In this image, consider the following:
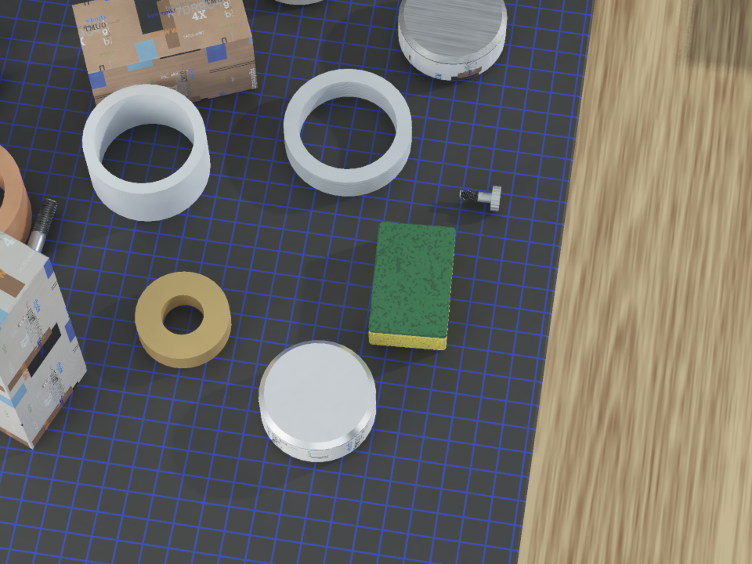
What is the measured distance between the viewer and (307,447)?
61.41 inches

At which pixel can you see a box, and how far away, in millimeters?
(167, 46), 1637 millimeters

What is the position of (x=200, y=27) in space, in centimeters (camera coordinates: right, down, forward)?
(-13.3, -19.3, 164.4)

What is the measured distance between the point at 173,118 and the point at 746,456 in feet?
3.025

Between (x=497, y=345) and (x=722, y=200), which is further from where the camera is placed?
(x=722, y=200)

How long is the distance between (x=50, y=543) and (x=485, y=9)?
53.0cm

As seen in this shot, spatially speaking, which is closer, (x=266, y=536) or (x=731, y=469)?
(x=266, y=536)

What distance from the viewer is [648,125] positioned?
8.241 ft

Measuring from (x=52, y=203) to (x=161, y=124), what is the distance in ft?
0.362

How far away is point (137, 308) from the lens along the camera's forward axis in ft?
5.308

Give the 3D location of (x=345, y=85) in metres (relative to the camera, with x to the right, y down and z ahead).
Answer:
(-0.023, -0.153, 1.695)

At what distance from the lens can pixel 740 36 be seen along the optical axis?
255.9 centimetres

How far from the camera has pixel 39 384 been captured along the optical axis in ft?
5.042

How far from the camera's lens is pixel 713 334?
2407mm

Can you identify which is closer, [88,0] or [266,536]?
[266,536]

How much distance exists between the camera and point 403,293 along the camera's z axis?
1610 millimetres

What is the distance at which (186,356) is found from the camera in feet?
5.256

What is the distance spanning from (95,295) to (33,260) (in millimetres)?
214
